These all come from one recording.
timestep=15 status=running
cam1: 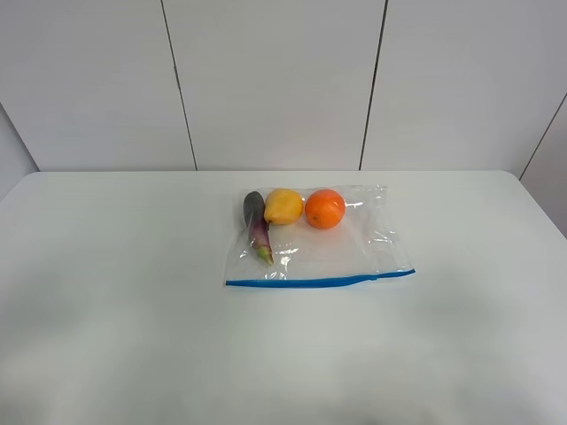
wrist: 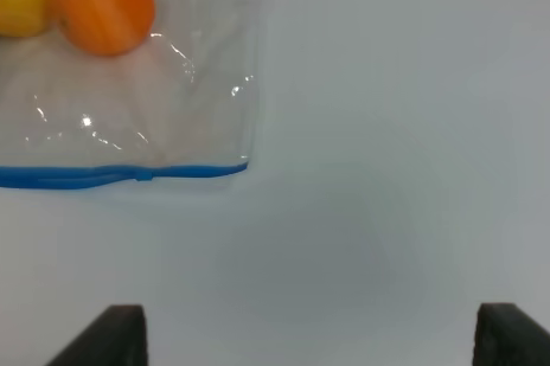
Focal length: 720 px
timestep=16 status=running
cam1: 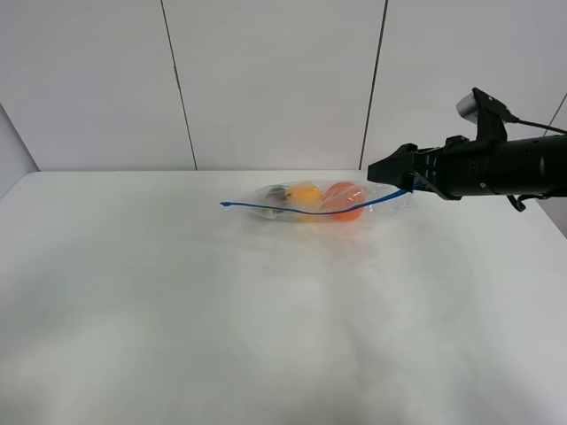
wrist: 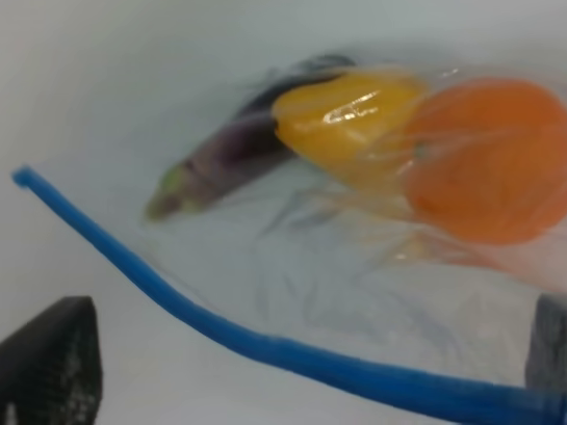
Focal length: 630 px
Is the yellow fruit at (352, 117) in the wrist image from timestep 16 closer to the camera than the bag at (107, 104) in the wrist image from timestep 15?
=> yes
